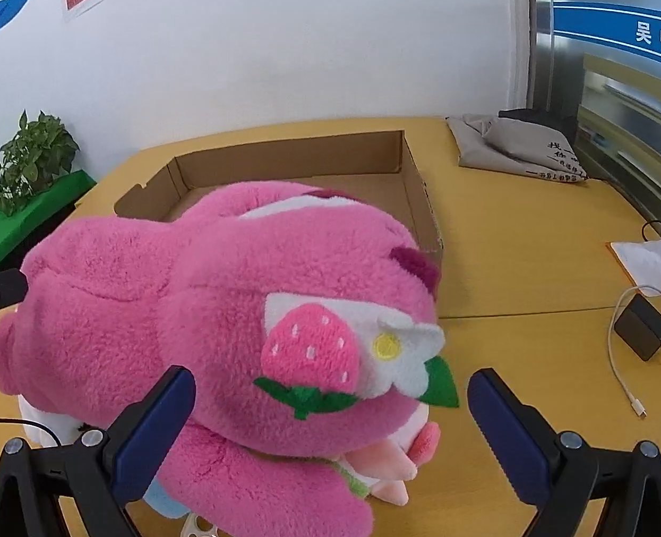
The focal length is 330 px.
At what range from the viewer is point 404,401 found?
4.65 inches

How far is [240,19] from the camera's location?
2.421 feet

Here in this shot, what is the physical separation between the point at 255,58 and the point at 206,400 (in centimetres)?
100.3

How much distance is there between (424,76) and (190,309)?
0.98 metres

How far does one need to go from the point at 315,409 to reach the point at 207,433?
0.322ft

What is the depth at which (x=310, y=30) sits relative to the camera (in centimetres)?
76.2

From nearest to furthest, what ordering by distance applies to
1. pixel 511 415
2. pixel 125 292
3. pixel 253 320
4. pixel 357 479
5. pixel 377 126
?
1. pixel 511 415
2. pixel 253 320
3. pixel 125 292
4. pixel 357 479
5. pixel 377 126

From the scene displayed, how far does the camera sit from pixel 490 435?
8.6cm

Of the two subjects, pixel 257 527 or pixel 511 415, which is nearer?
pixel 511 415

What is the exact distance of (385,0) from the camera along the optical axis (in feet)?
2.24

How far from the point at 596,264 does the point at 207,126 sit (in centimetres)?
112.1

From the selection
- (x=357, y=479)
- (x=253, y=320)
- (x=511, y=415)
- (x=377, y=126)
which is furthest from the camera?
(x=377, y=126)

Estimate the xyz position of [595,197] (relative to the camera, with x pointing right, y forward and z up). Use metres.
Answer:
(0.547, 0.497, 0.147)

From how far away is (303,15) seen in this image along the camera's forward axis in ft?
2.40

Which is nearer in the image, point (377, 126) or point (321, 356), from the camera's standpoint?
point (321, 356)

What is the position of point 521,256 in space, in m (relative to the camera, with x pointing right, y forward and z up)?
(0.258, 0.388, 0.016)

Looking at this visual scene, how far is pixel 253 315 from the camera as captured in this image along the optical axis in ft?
0.37

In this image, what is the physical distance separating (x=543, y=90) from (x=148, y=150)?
136.1 centimetres

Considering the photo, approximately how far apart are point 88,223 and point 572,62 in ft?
3.60

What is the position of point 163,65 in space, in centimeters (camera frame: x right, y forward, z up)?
(-55.4, 82.7, 67.5)

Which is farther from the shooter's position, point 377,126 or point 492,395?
point 377,126

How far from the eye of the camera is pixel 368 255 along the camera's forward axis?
0.396 ft

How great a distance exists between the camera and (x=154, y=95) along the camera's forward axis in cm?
89.7
